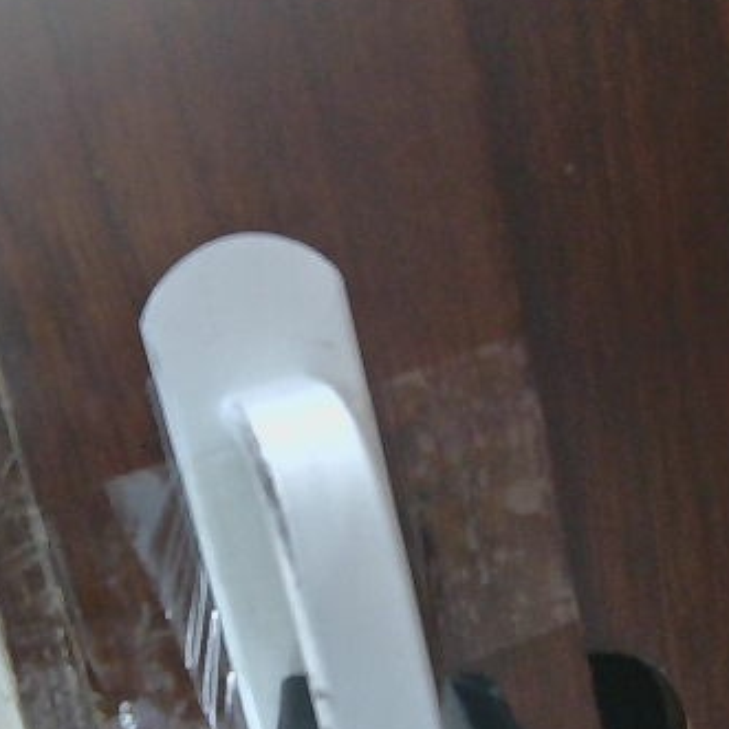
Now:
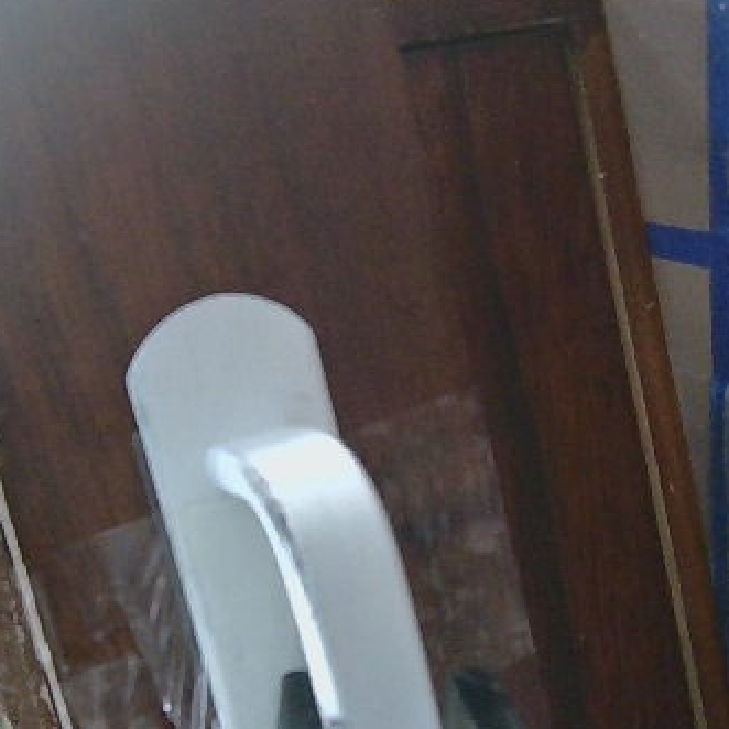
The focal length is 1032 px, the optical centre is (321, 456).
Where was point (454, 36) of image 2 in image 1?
out of view
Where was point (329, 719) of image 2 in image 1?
moved
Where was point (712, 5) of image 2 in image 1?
out of view
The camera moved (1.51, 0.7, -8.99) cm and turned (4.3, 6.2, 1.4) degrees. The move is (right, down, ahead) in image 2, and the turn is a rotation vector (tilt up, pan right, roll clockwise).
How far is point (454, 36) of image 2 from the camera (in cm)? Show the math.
Match in image 1: out of view, so can't triangulate
Depth ≈ 26.7 cm
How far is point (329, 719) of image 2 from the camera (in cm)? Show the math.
Match in image 1: it moved, so can't triangulate
Depth ≈ 13.4 cm
